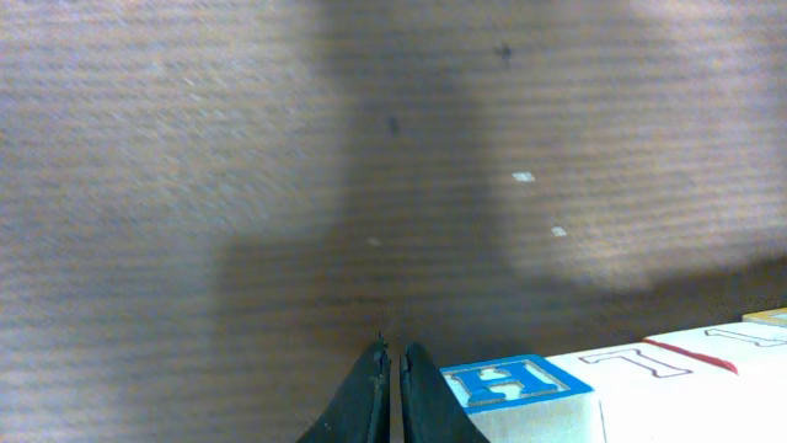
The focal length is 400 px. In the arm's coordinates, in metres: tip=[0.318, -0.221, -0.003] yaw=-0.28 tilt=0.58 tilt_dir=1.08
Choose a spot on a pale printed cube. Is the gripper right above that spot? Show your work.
Pale printed cube: at (529, 404)
Spot straight below the gripper: (387, 357)
Offset right in the image ≈ 0.026 m
Offset up in the image ≈ -0.005 m
Image right, in the arm's axes = (cos(yaw), sin(yaw)) = (cos(-0.28), sin(-0.28)) = (0.961, -0.276)
Image up, in the arm's axes = (-sin(yaw), cos(yaw)) = (0.276, 0.961)
Move = offset right × image right + offset up × image up = 0.026 × (0.961, -0.276) + (-0.005) × (0.276, 0.961) = (0.024, -0.012) m
Goal = tip + move = (0.318, -0.221) + (0.024, -0.012) = (0.342, -0.233) m
Length of the move = √(0.024² + (-0.012)²) = 0.027 m
Lined up (within 0.02 m)? 0.027 ≥ 0.02, so no
